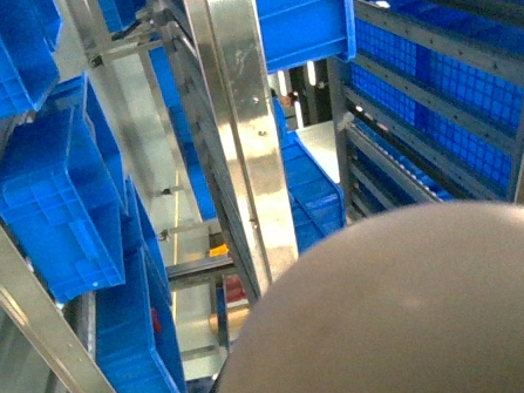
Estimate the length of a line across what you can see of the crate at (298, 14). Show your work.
True span ~ 14.7 cm
Endpoints: (260, 21), (353, 6)
Apparent span = sqrt((353 - 260)**2 + (21 - 6)**2) = 94 px
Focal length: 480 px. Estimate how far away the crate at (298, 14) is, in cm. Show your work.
Distance from the camera = focal length * true span / apparent span = 480 * 14.7 / 94 = 75.1 cm
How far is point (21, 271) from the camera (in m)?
0.971
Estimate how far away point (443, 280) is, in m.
0.076
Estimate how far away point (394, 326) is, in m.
0.074
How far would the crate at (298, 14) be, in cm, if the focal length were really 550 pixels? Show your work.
Distance from the camera = focal length * true span / apparent span = 550 * 14.7 / 94 = 86.0 cm
